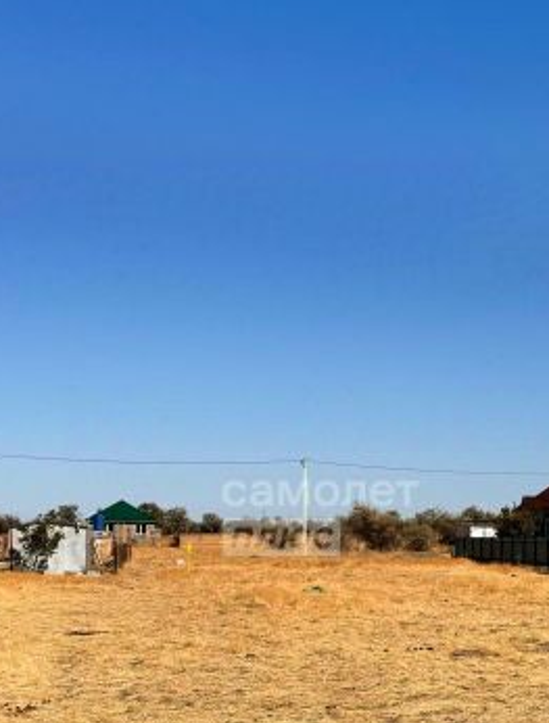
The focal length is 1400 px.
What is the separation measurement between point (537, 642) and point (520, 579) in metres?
35.3

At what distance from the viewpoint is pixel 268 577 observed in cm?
6280

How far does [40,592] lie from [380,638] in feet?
79.7

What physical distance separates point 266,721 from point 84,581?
45.1 metres

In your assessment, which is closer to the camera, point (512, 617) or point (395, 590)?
point (512, 617)

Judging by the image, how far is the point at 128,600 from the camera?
4783 centimetres

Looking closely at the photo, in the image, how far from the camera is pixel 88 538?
73188 mm

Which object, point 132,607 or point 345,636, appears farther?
point 132,607

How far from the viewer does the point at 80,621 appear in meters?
37.4

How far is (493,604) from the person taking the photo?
44.4 m

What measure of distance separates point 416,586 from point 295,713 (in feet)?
124

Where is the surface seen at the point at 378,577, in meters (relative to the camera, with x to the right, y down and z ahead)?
(4.68, 9.62, 63.25)

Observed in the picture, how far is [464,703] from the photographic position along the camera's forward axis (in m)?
19.9

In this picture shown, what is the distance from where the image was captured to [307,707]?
19.7m

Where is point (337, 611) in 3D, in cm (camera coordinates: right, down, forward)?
(176, 693, 3956)

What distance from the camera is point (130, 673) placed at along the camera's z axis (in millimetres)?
24309

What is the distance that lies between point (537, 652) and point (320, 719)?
10.3m

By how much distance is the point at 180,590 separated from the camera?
54175mm

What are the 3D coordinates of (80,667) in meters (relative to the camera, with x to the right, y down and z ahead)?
(-3.43, 5.40, 25.37)

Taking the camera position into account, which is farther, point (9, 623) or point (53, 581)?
point (53, 581)

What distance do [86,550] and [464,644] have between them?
46135 millimetres

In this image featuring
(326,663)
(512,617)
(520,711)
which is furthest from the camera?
(512,617)

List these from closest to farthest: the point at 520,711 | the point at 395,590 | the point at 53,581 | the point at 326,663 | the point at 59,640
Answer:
the point at 520,711 → the point at 326,663 → the point at 59,640 → the point at 395,590 → the point at 53,581
